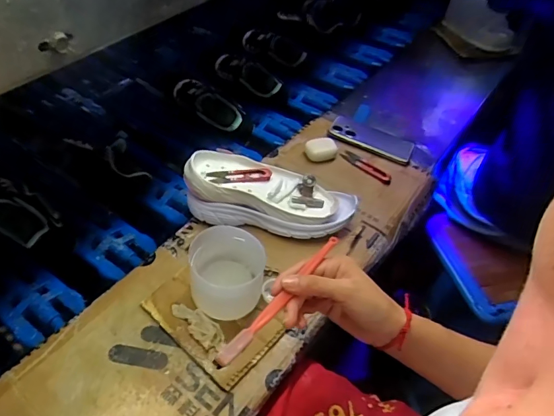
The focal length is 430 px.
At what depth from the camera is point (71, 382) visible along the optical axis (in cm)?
47.0

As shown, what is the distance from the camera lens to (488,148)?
100.5cm

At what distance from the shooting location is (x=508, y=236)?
3.123ft

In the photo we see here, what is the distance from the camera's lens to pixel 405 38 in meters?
1.213

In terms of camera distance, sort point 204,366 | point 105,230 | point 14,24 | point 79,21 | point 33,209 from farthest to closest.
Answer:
point 105,230, point 33,209, point 204,366, point 79,21, point 14,24

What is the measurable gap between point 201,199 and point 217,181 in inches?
1.37

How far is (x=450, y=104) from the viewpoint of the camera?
1.412m

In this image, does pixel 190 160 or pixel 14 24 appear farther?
pixel 190 160

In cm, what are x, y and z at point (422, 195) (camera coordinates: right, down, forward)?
(25.5, -2.1, 77.4)

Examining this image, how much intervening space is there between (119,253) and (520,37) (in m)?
0.992

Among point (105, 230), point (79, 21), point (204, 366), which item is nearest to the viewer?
point (79, 21)

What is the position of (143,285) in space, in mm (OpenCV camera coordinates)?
(-184, 107, 570)

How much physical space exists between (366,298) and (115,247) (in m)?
0.418

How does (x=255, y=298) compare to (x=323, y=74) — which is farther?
(x=323, y=74)

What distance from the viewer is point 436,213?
1.054 meters

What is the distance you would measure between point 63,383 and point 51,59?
0.353m

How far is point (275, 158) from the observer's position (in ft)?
2.543

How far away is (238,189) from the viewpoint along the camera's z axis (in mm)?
612

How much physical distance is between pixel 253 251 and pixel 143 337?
0.177 metres

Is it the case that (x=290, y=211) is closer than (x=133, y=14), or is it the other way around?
(x=133, y=14)

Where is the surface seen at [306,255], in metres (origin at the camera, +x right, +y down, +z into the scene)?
(0.043, 0.073, 0.648)

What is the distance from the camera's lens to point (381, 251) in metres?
0.684

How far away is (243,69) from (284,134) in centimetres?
16.3
